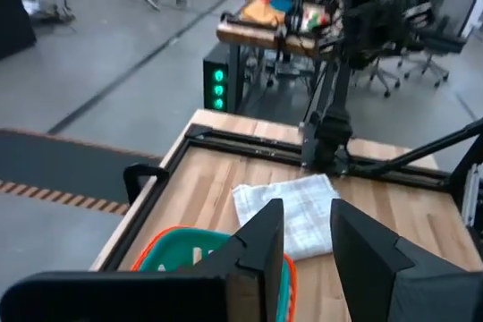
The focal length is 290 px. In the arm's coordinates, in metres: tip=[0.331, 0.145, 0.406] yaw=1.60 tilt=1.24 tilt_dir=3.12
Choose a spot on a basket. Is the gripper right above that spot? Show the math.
Basket: at (182, 244)
Going straight down, the gripper lands: below the picture
Error right in the picture: about -0.138 m
Error up in the picture: about 0.218 m
Picture right, in the arm's axes = (cos(yaw), sin(yaw)) = (cos(1.60), sin(1.60)) = (-0.029, 1.000)
Picture up, in the arm's axes = (-sin(yaw), cos(yaw)) = (-1.000, -0.029)
Move = error right * picture right + error up * picture up = -0.138 * (-0.029, 1.000) + 0.218 * (-1.000, -0.029) = (-0.214, -0.144) m
New position = tip + move = (0.331, 0.145) + (-0.214, -0.144) = (0.117, 0.001) m
Distance to move = sqrt((-0.214)^2 + (-0.144)^2) = 0.258 m
Lined up (within 0.02 m)? 0.258 >= 0.02, so no
